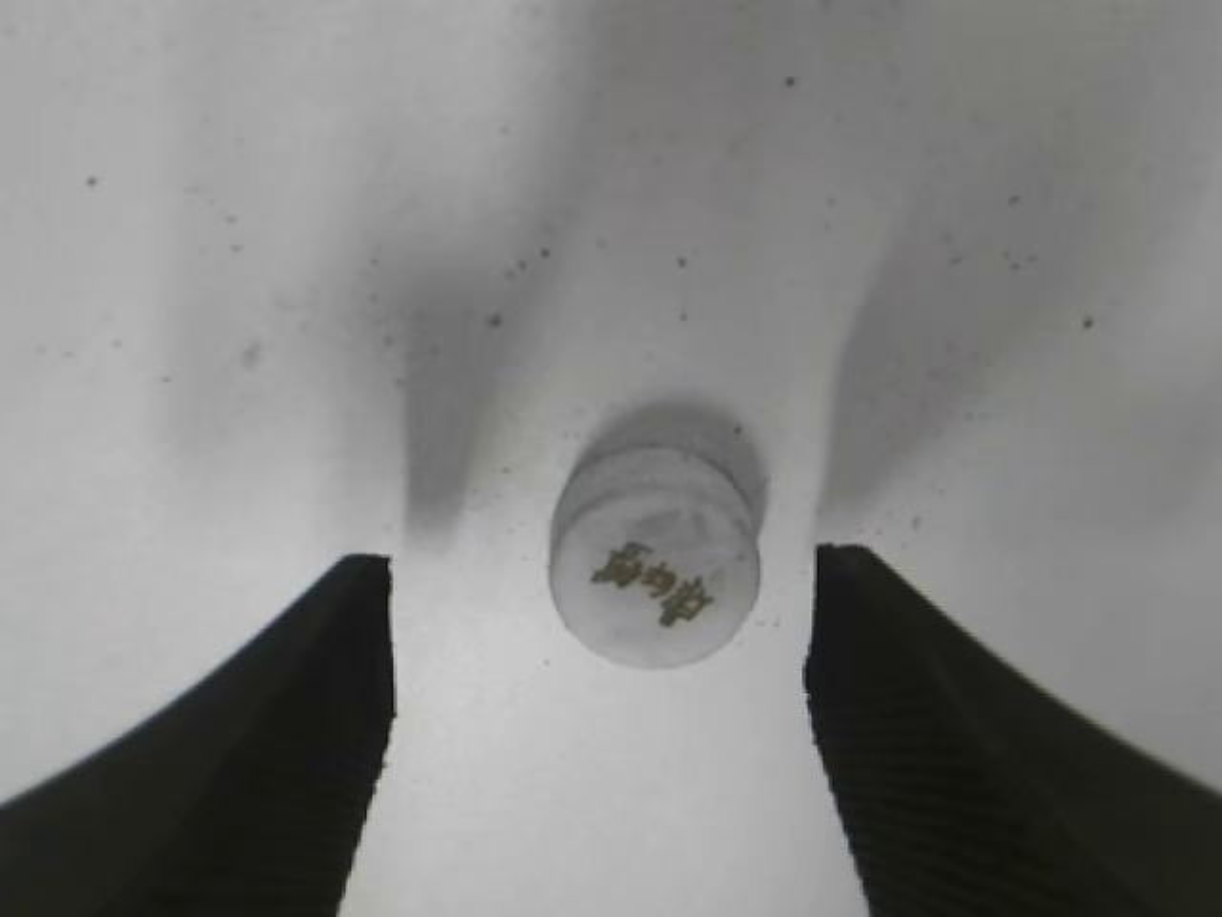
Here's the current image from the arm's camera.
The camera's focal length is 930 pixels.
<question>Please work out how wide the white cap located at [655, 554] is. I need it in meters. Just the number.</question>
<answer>0.028</answer>
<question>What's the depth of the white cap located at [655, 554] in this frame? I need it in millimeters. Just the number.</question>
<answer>126</answer>
